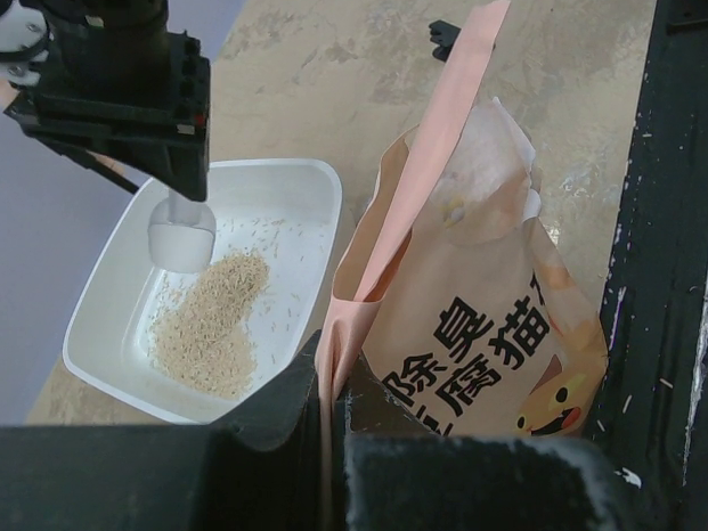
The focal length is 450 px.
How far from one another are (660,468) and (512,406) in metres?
0.16

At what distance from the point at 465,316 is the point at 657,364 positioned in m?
0.22

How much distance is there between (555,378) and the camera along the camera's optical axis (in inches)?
8.27

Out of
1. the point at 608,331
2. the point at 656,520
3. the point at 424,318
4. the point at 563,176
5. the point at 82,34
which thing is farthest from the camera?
the point at 563,176

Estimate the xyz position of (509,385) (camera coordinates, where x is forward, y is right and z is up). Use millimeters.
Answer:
(188, 66, -51)

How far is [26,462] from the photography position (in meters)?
0.03

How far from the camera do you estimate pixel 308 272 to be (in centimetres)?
48.9

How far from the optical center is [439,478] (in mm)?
31

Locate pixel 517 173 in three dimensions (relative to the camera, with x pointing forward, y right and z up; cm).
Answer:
(17.1, 6.3, 3.6)

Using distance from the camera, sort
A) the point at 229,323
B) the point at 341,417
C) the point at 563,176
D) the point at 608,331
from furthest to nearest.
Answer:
the point at 229,323
the point at 563,176
the point at 608,331
the point at 341,417

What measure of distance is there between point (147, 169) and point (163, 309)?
1.065 feet

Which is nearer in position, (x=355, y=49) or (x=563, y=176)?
(x=563, y=176)

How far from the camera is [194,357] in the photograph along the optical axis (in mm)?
520

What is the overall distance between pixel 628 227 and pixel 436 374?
26.8 centimetres

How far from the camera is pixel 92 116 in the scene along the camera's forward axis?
257mm

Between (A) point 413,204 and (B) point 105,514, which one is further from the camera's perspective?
(A) point 413,204

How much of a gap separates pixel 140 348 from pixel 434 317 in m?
0.53

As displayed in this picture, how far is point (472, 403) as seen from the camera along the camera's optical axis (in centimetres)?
18.0

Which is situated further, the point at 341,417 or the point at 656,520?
the point at 656,520

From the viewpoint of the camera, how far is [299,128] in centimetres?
61.4

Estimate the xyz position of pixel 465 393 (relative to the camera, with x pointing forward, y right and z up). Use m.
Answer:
(0.175, 0.044, -0.051)

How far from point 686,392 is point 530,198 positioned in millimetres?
209

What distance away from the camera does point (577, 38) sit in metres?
0.45
